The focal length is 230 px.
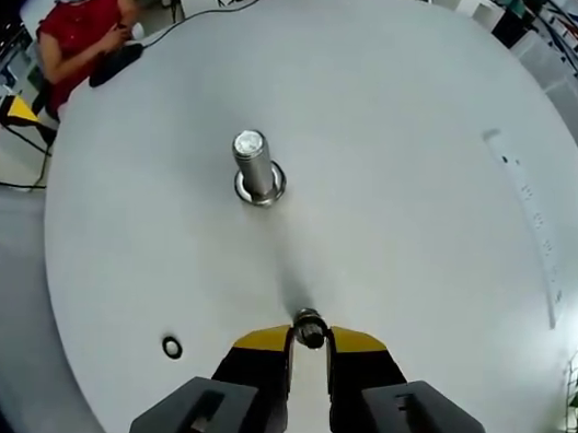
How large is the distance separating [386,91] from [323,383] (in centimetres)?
28.7

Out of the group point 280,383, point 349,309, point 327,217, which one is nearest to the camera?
point 280,383

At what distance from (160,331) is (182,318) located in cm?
2.6

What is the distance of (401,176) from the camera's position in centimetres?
18.4

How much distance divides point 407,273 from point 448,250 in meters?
0.047

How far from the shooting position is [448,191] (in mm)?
180

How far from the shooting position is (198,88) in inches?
8.67

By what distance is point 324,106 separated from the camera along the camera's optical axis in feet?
0.676

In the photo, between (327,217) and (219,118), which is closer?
(327,217)

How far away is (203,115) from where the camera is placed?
0.207m

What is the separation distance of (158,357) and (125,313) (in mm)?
48

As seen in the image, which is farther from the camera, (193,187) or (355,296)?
(193,187)

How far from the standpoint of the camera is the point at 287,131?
0.197 meters

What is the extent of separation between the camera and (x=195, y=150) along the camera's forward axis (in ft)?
0.639

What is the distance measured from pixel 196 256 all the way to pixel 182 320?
2.08 inches

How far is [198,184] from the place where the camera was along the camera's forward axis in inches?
7.26

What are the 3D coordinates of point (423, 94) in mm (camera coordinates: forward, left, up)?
(216, -157, 149)

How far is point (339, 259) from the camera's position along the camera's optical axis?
165 mm

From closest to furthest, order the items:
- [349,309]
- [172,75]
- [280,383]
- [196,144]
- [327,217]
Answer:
1. [280,383]
2. [349,309]
3. [327,217]
4. [196,144]
5. [172,75]

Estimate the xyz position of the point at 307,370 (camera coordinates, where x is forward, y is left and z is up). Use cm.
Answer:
(14.2, -1.2, -11.1)

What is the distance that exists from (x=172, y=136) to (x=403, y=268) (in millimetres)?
241

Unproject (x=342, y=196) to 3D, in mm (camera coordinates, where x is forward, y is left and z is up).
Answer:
(179, -42, 16)

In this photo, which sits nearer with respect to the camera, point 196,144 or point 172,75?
point 196,144
